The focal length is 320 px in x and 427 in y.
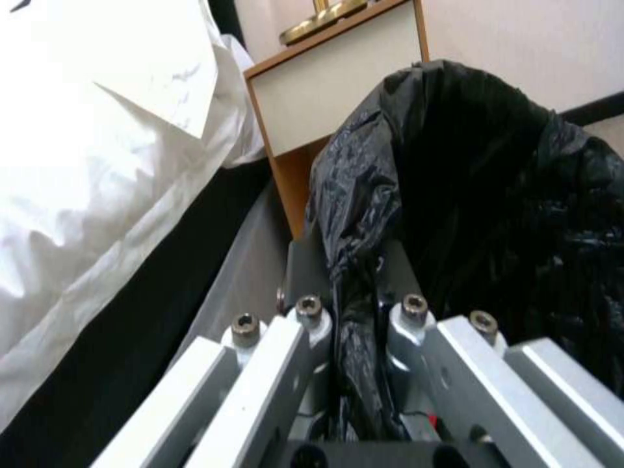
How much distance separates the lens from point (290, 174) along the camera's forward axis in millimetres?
837

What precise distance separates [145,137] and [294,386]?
17.48 inches

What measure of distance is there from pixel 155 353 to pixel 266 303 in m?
0.317

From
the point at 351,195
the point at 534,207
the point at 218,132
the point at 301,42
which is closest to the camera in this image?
the point at 351,195

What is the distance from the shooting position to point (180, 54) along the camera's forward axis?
17.82 inches

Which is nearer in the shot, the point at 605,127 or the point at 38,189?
the point at 38,189

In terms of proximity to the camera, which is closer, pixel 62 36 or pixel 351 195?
pixel 351 195

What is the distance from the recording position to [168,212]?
46.9 cm

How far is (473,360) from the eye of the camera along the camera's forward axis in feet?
0.235

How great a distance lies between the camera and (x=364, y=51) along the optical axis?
2.137 ft

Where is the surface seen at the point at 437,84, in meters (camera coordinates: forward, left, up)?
(0.142, -0.057, 0.050)

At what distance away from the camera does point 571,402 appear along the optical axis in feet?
0.212

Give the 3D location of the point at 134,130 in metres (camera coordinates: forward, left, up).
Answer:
(0.429, 0.241, 0.105)

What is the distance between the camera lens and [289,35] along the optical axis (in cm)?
72.3

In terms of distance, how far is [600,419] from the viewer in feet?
0.198

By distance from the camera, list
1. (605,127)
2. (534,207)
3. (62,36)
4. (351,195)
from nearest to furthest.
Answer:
(351,195), (534,207), (62,36), (605,127)

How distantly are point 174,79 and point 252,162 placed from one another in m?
0.429

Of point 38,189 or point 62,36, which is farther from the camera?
point 62,36

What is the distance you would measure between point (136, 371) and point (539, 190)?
0.471 meters

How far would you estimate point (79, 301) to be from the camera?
1.090 ft

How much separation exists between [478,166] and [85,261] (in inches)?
14.92

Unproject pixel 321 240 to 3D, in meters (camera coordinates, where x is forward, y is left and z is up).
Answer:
(0.122, -0.004, -0.002)

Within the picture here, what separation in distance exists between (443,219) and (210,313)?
45.5 centimetres
